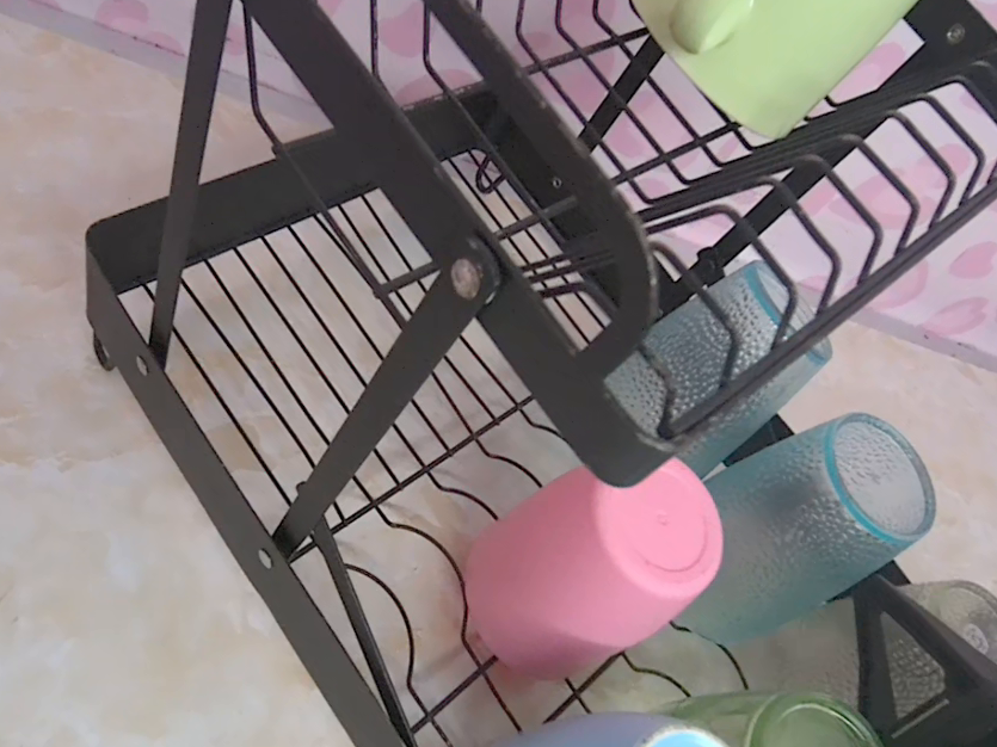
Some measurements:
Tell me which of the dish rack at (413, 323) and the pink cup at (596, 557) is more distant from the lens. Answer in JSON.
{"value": "pink cup"}

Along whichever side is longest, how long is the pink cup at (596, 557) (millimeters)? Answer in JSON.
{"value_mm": 118}

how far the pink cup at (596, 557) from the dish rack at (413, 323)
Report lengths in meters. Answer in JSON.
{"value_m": 0.147}

